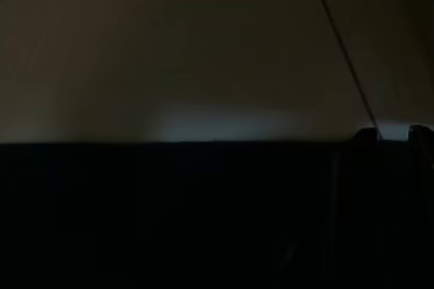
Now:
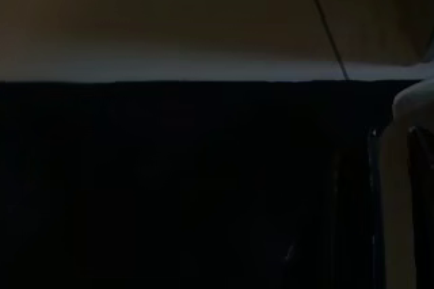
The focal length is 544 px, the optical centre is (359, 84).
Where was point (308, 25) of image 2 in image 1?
[340, 82]
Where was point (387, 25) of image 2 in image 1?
[421, 81]
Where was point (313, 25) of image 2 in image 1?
[346, 82]
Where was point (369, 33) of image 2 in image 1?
[403, 90]
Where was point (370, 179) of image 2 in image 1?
on the gripper
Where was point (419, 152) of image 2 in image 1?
on the gripper
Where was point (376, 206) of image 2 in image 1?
on the gripper
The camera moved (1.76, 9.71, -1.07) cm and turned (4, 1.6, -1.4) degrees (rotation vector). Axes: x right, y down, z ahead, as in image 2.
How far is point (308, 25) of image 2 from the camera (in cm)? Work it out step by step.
In image 1: (340, 82)
Lens distortion: small
With the camera's turn undone = (340, 82) rotated by (-4, -1.6, 1.4) degrees = (324, 119)
Parallax in y = 119 - 25 = 94 px
Pixels from centre = 119 - 84 = 35 px
Depth = (focal length * move down - pixels from centre * move ahead) / parallax = (544 * 9.71 - 35 * (-1.07)) / 94 = (5282.24 - (-37.45)) / 94 = 5319.69 / 94 = 56.6 cm
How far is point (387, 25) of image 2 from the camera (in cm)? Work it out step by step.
In image 1: (421, 81)
Lens distortion: small
With the camera's turn undone = (421, 81) rotated by (-4, -1.6, 1.4) degrees = (405, 120)
Parallax in y = 120 - 25 = 95 px
Pixels from centre = 120 - 84 = 36 px
Depth = (focal length * move down - pixels from centre * move ahead) / parallax = (544 * 9.71 - 36 * (-1.07)) / 95 = (5282.24 - (-38.52)) / 95 = 5320.76 / 95 = 56.0 cm
